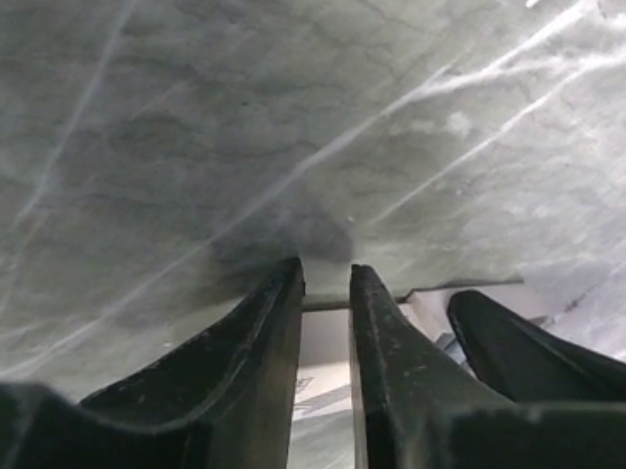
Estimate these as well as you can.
1. Is the spot at (493,350) farther from the camera than the spot at (202,307), or is it the other way around? Reply in plain English.
The spot at (493,350), by depth.
2. At what distance from the camera does the spot at (171,106) appear in centimetres? Round it. Reply in plain English.
Approximately 10 cm.
3. Guess how far the spot at (602,272) is from the lens. I need it in centimetres. Round it. Reply in plain English.
Somewhere near 24 cm.
4. What's the camera depth reading for the spot at (219,468) in centimetres? Round it. Reply in plain English.
Roughly 6 cm.
5. The spot at (224,401) — depth in centimetres? Round it. Reply in plain English.
The spot at (224,401) sits about 7 cm away.
